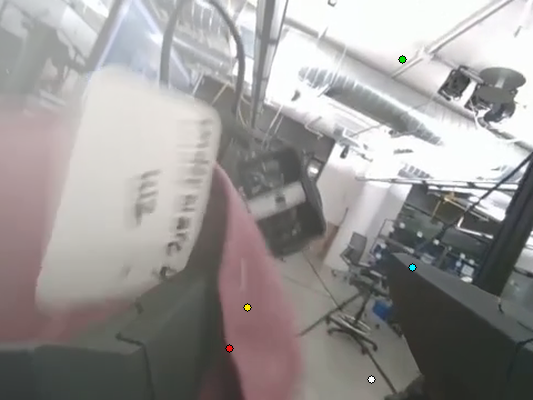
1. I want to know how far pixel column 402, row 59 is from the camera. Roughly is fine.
Depth: 3978 mm.
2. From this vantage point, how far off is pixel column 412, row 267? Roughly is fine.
Roughly 93 mm.
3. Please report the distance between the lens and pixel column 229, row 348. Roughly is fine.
Roughly 87 mm from the viewpoint.
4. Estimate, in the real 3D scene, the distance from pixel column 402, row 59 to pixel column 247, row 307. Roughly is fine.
About 4464 mm.
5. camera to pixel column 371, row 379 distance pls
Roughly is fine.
About 3621 mm from the camera.
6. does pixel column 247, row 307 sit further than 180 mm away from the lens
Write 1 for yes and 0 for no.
0
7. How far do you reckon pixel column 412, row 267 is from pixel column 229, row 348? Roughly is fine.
Estimated: 51 mm.
